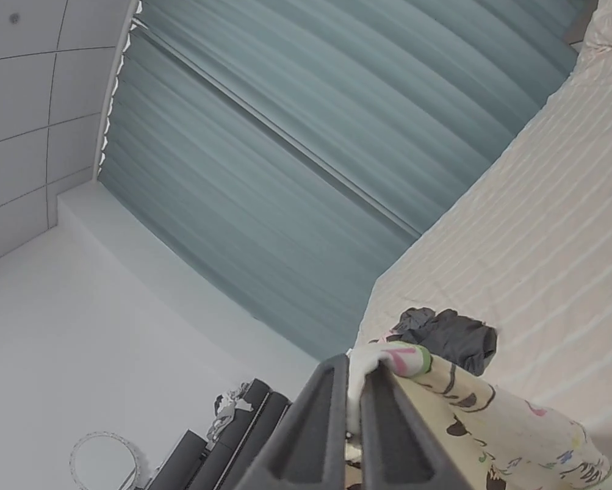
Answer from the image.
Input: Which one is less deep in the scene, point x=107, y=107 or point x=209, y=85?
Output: point x=209, y=85
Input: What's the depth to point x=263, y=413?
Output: 236 centimetres
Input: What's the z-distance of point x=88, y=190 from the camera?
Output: 272 centimetres
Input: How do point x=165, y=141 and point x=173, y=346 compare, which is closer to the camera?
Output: point x=165, y=141
